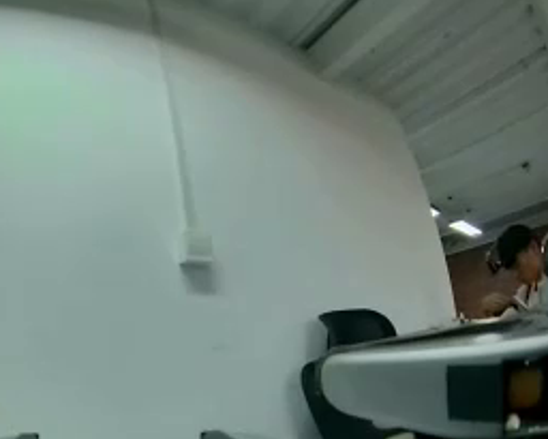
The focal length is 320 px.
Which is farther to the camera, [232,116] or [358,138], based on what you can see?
[358,138]

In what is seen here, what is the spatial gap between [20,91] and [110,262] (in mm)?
540

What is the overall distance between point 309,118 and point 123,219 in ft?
3.56

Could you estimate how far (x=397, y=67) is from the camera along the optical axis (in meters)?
2.24

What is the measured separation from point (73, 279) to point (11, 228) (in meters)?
0.18

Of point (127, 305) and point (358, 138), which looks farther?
point (358, 138)

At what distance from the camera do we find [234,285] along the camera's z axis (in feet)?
2.98

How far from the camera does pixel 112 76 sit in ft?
2.94

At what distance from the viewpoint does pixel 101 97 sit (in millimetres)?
838

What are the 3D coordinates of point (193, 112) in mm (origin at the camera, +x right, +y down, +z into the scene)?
(-245, -363, 1066)

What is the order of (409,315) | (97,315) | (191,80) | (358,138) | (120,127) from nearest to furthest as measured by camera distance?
(97,315), (120,127), (191,80), (409,315), (358,138)

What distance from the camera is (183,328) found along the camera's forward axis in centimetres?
74.6

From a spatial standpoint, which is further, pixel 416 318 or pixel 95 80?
pixel 416 318

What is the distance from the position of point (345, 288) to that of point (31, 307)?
1.09 m

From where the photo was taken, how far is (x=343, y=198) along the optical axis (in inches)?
59.26

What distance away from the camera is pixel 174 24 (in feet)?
4.00

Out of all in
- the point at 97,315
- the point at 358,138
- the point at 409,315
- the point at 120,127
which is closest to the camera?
the point at 97,315

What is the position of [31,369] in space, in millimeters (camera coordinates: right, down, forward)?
(-458, 294, 461)

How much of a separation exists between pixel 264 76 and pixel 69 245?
1.17 m

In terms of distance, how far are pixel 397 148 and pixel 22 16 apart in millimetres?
2139

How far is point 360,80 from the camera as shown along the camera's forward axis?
90.25 inches

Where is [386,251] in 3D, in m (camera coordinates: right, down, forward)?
(0.532, 0.139, 1.627)

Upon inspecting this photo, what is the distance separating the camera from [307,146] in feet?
4.77
